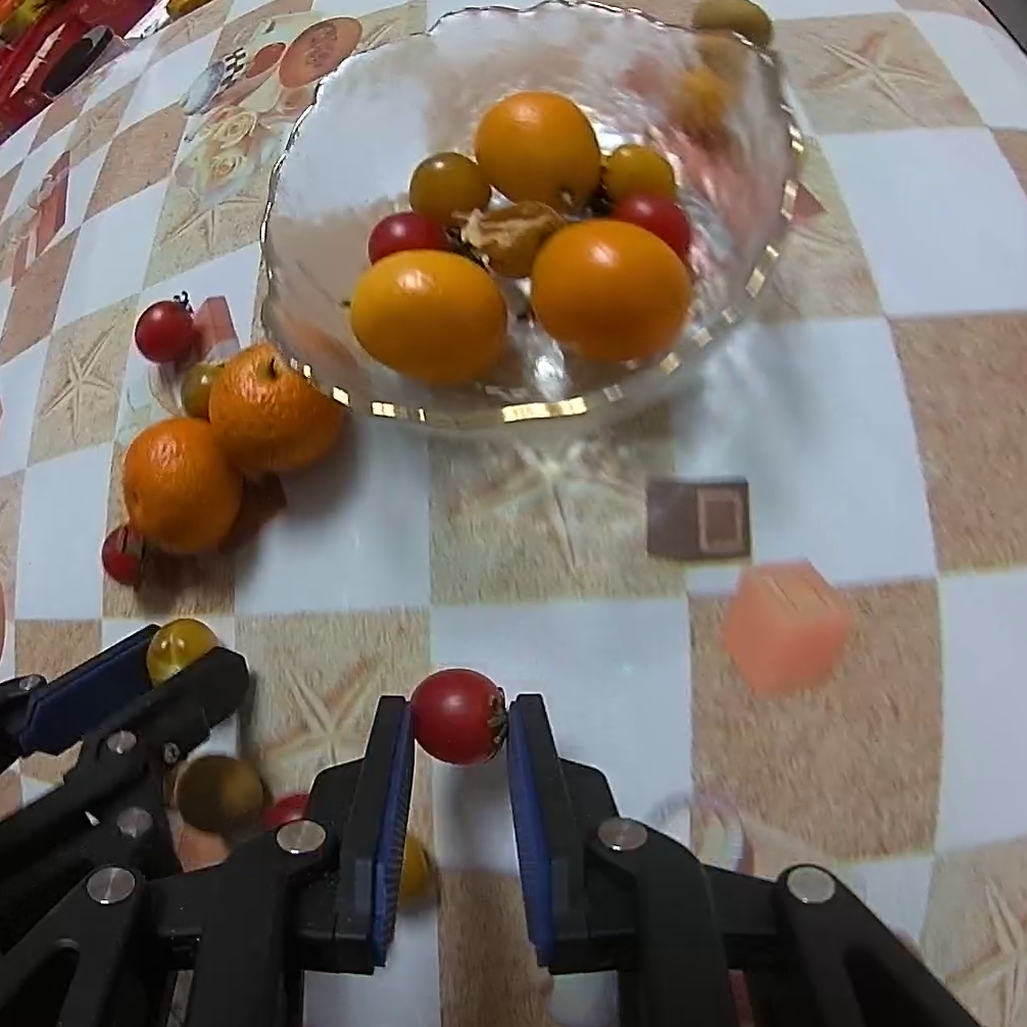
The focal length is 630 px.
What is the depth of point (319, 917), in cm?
6.6
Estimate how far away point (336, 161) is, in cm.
14.6
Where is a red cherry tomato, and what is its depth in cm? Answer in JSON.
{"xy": [457, 716], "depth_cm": 12.0}
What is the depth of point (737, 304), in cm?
9.8
